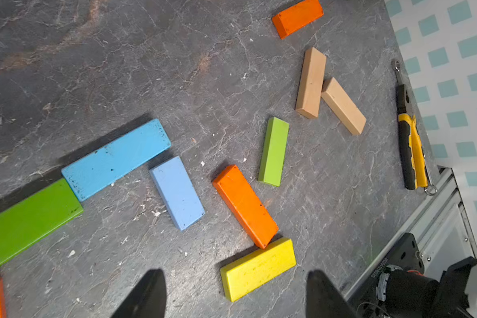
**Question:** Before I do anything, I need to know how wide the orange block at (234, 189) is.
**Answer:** Something like 0.032 meters.

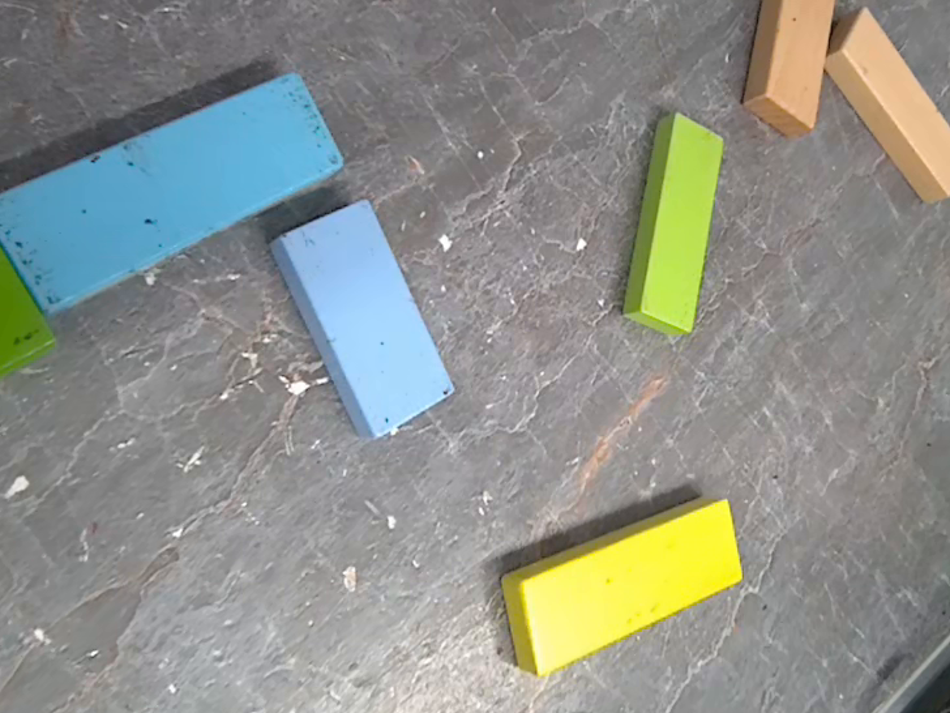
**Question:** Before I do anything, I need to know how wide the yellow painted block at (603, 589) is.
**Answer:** Something like 0.032 meters.

